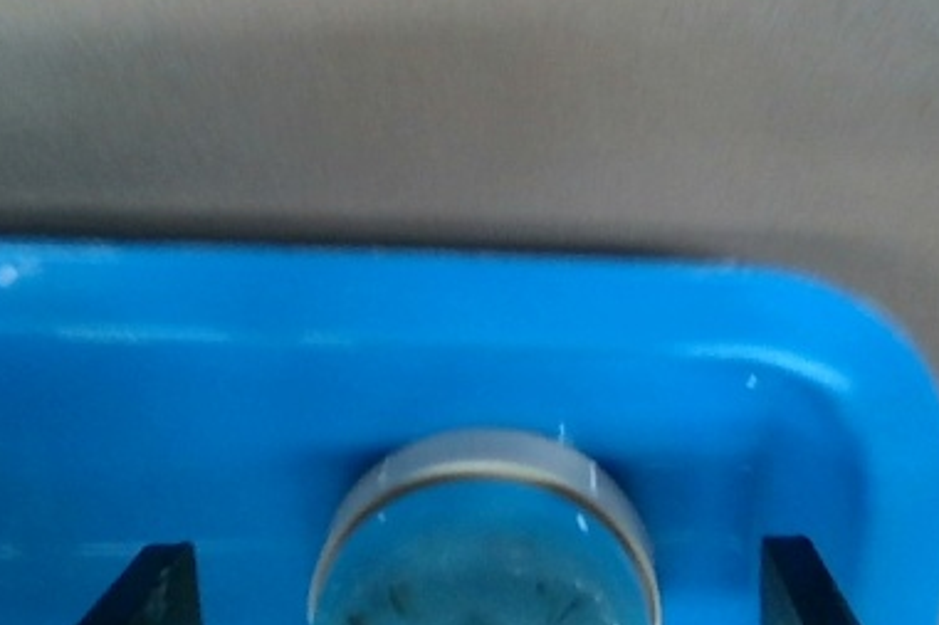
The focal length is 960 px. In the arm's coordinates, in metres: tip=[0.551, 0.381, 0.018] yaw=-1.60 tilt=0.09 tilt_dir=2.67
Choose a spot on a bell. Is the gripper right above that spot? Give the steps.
Bell: at (483, 608)
Going straight down, the gripper lands at: (479, 556)
Offset right in the image ≈ 0.003 m
Offset up in the image ≈ 0.003 m
Image right, in the arm's axes = (cos(yaw), sin(yaw)) = (cos(-1.60), sin(-1.60)) = (-0.029, -1.000)
Image up, in the arm's axes = (-sin(yaw), cos(yaw)) = (1.000, -0.029)
Move = offset right × image right + offset up × image up = 0.003 × (-0.029, -1.000) + 0.003 × (1.000, -0.029) = (0.003, -0.003) m
Target = tip + move = (0.551, 0.381) + (0.003, -0.003) = (0.554, 0.378) m
Distance to move = √(0.003² + (-0.003)²) = 0.004 m
Lined up (within 0.02 m)? 0.004 < 0.02, so yes
